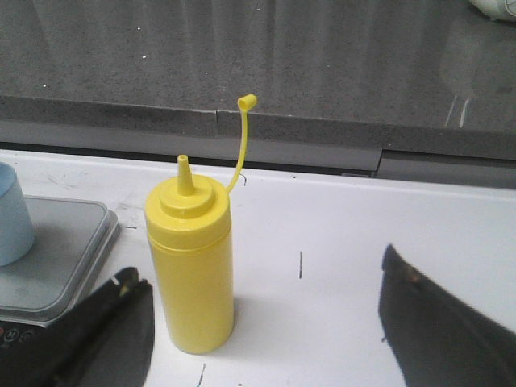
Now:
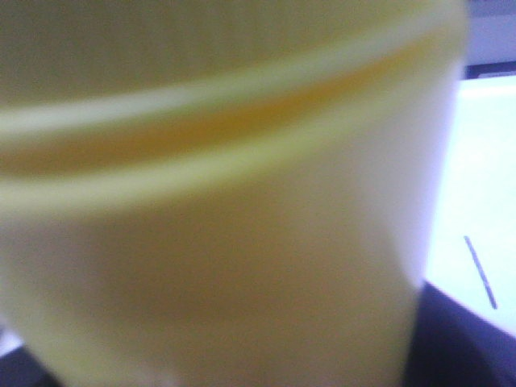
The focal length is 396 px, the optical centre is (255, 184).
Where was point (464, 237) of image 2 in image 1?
[301, 251]
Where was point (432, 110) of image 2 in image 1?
[310, 189]
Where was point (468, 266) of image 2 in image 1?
[298, 262]
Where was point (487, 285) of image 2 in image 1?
[301, 270]
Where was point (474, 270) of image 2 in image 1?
[299, 264]
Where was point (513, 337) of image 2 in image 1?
on the gripper
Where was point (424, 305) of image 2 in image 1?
on the gripper
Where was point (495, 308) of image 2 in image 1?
[301, 278]
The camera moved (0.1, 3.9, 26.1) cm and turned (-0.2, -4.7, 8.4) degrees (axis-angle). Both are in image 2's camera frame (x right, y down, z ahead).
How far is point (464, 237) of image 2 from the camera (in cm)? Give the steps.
Same point in image 1: (301, 251)
Lens distortion: small
Without the rotation = (301, 251) rotated by (0.2, 4.7, -8.4) degrees = (344, 241)
Shift in x = 344 - 464 = -120 px
Pixels from centre = 344 - 255 = 89 px
Depth = (focal length * move right - pixels from centre * move ahead) / shift = (396 * 0.1 - 89 * 26.1) / (-120) = (39.6 - 2322.9) / (-120) = -2283.3 / (-120) = 19.0 cm
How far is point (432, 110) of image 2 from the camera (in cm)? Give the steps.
Same point in image 1: (310, 189)
Lens distortion: small
Without the rotation = (310, 189) rotated by (0.2, 4.7, -8.4) degrees = (343, 177)
Shift in x = 343 - 432 = -89 px
Pixels from centre = 343 - 255 = 88 px
Depth = (focal length * move right - pixels from centre * move ahead) / shift = (396 * 0.1 - 88 * 26.1) / (-89) = (39.6 - 2296.8) / (-89) = -2257.2 / (-89) = 25.4 cm
